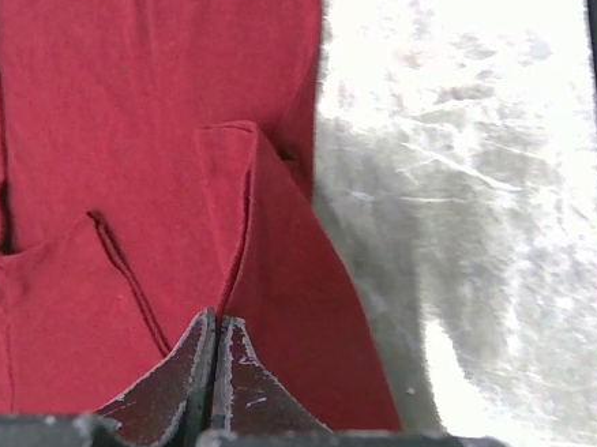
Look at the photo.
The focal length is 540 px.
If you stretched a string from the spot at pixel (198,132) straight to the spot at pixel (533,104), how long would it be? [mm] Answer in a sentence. Measured in 3D, the distance from the spot at pixel (198,132) to the spot at pixel (533,104) is 170 mm.
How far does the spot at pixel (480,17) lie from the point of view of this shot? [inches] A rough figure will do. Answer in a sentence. The z-distance from the camera to the spot at pixel (480,17) is 10 in.
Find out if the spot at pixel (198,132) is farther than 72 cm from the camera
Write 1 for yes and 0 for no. 0
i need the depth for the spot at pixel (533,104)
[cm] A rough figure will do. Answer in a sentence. Seen from the camera, the spot at pixel (533,104) lies at a depth of 23 cm.
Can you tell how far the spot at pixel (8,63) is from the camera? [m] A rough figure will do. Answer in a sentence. From the lens, the spot at pixel (8,63) is about 0.40 m away.
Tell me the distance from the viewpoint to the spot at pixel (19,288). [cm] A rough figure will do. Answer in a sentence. The z-distance from the camera to the spot at pixel (19,288) is 37 cm.
